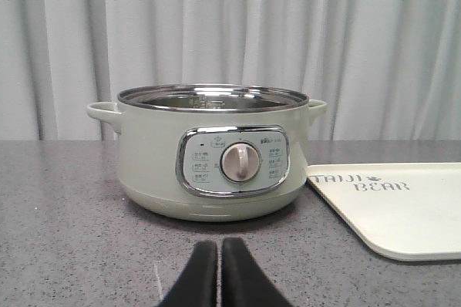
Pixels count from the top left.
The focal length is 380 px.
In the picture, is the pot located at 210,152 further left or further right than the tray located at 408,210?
Left.

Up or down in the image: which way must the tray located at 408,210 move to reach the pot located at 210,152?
Up.

